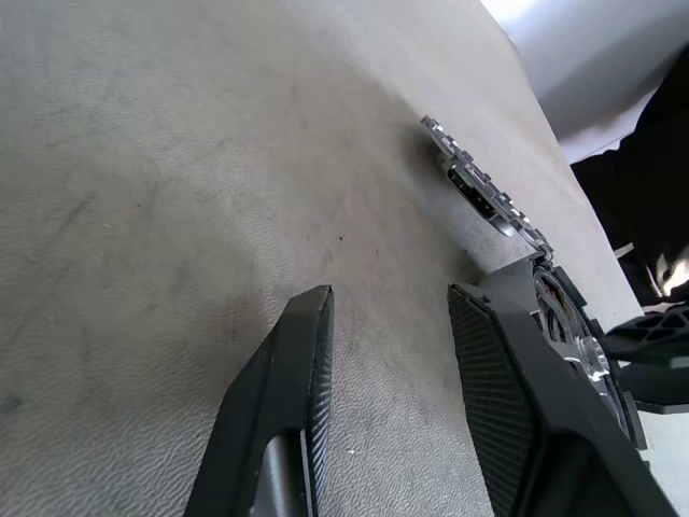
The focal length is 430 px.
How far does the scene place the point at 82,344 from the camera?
0.077 meters

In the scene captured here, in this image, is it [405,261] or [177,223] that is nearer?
[177,223]

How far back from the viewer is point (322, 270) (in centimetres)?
13.0

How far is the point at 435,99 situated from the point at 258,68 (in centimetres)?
16.1

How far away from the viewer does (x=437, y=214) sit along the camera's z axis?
20.3 centimetres

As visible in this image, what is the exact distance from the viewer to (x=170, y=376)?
0.279 feet

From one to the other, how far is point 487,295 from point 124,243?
81 millimetres

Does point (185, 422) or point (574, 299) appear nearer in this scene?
point (185, 422)

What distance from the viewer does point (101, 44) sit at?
0.365ft

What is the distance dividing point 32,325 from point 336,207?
10.0cm

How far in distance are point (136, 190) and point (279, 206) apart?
4.2cm

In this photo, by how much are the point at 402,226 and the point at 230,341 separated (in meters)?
0.099

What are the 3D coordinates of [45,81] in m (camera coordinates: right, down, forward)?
(-0.069, -0.041, 0.096)

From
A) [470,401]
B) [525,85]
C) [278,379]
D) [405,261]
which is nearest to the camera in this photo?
[278,379]

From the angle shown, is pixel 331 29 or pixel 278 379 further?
pixel 331 29

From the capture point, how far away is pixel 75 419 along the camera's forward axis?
0.072 m

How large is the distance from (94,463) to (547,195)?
382mm

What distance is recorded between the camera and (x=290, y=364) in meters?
0.079

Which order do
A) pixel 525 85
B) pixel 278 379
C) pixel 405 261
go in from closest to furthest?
pixel 278 379
pixel 405 261
pixel 525 85

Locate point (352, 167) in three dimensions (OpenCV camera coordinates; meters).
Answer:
(0.003, -0.039, 0.175)

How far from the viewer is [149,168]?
10.5 cm

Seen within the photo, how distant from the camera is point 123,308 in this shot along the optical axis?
8.5 centimetres

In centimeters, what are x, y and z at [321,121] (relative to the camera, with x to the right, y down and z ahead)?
(-1.0, -5.8, 17.6)
